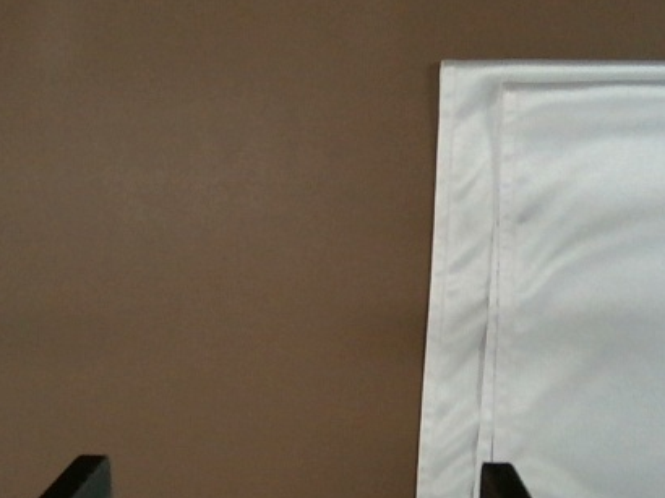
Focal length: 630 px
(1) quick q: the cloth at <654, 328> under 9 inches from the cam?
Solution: No
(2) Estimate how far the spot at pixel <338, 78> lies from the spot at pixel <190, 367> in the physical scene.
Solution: About 9.6 inches
